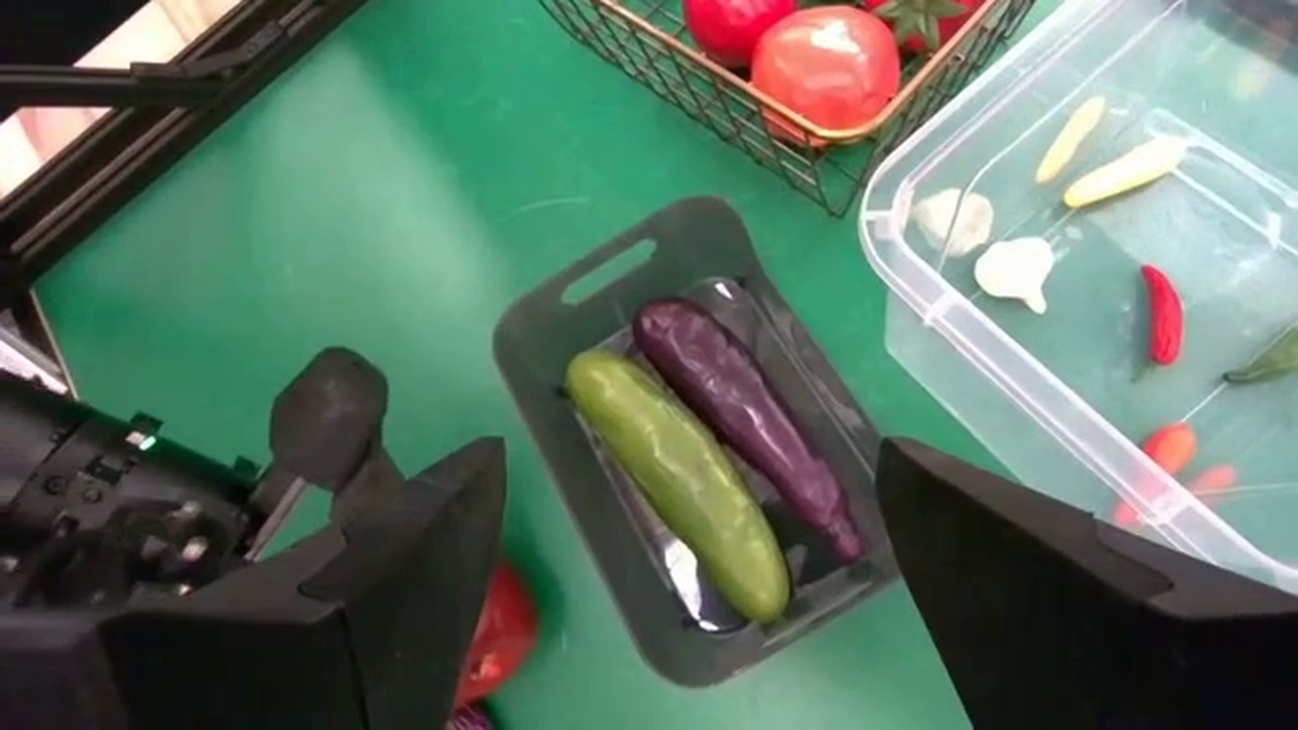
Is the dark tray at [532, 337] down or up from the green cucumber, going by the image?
Up
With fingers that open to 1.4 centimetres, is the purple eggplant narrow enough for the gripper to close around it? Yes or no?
No
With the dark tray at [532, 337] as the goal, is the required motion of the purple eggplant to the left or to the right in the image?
Left
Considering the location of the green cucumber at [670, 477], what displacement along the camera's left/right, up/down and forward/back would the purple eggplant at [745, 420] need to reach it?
3.8 centimetres to the left, 2.7 centimetres down, 0.8 centimetres back
